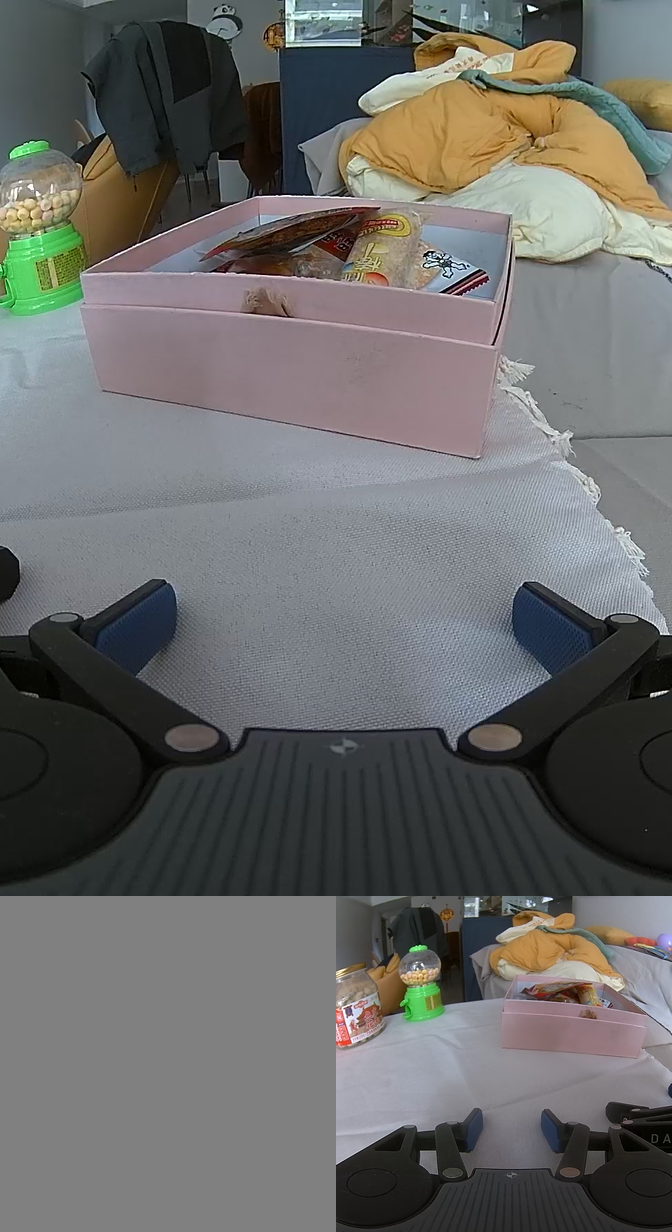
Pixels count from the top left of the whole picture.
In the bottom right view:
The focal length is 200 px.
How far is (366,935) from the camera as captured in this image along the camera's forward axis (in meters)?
2.944

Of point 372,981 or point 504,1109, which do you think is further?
point 372,981

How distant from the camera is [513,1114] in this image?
0.172 m

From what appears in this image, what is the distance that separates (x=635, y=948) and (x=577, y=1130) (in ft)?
3.864

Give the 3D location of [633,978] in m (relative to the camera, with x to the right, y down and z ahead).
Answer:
(0.678, -0.457, 0.809)

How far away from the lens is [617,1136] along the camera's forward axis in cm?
7.7

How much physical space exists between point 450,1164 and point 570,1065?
19.8 centimetres

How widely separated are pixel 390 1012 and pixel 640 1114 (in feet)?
5.693

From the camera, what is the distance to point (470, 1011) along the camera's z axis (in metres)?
0.389

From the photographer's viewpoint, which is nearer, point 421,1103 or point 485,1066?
point 421,1103

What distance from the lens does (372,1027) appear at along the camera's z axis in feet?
0.989

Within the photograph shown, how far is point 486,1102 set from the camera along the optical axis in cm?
18.4

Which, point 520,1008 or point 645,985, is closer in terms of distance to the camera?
point 520,1008

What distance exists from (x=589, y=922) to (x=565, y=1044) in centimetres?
165.1

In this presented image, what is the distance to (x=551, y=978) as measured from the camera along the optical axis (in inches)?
15.08

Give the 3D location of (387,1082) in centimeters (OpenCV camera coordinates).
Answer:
(-13.9, 2.2, 20.6)

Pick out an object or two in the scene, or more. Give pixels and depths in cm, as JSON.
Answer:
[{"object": "green candy dispenser", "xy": [421, 985], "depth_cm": 34.4}, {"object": "pink box", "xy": [574, 1033], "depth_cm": 24.0}, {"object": "peanut jar", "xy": [353, 1009], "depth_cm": 25.5}]

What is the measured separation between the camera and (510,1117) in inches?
6.62
